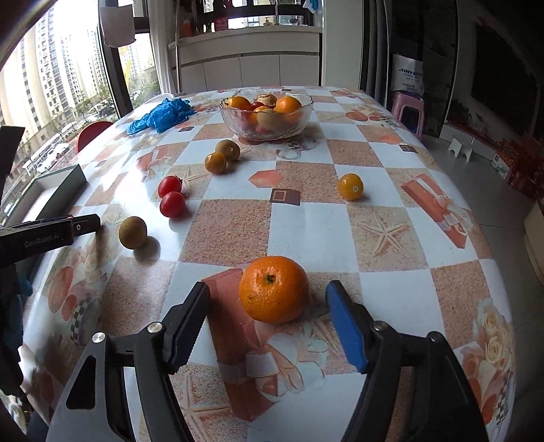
### Looking at this photo, which side of the brown round fruit at [133, 233] holds the orange at [274, 289], left or right?
right

### Which is nearer the left edge of the frame, the orange at [274, 289] or the brown round fruit at [133, 233]?
the brown round fruit

